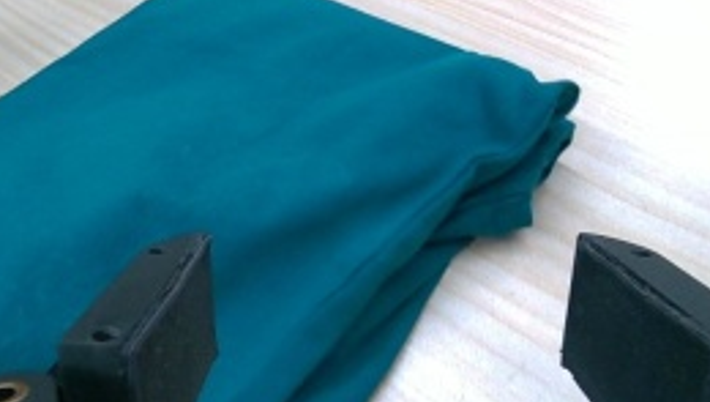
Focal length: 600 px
Looking through the camera, the spot at x=501, y=302 is about 6.9 inches away.
The distance between the lens and the spot at x=621, y=354 is 3.4 inches.
From the lens, the spot at x=151, y=277 is about 3.3 inches away.
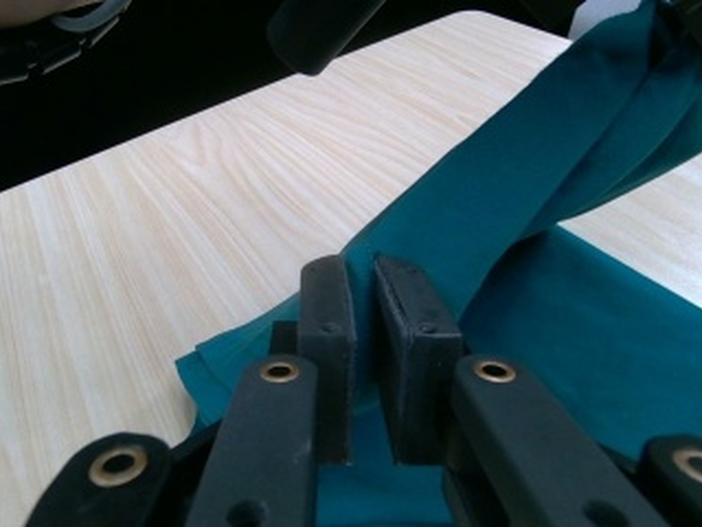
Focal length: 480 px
Looking through the camera, the spot at x=593, y=312 is about 9.7 inches away.
The distance between the lens and the spot at x=119, y=492 is 2.0 inches.
From the lens, the spot at x=194, y=82 is about 34.3 inches away.
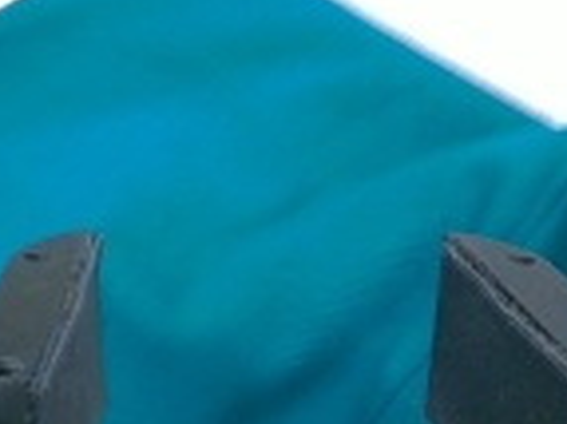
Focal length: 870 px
Looking through the camera, the spot at x=565, y=311 is about 3.4 inches away.
The distance between the lens and the spot at x=85, y=204 is 8.1 inches.
From the lens, the spot at x=299, y=180 is about 8.4 inches away.
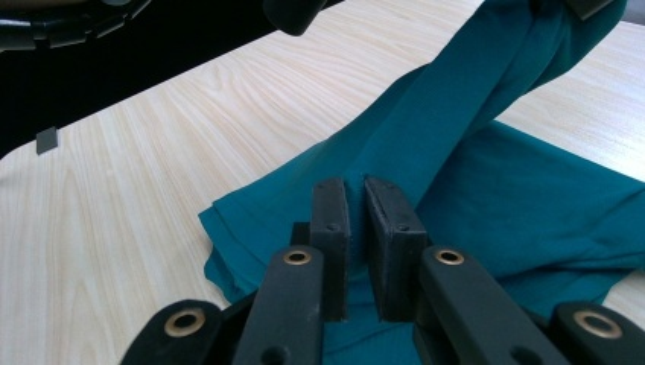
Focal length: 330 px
Looking through the camera, the spot at x=309, y=324 is about 2.0 inches away.
The distance between the lens and the spot at x=134, y=260 is 9.2 inches.
From the lens, the spot at x=280, y=35 is about 17.6 inches away.
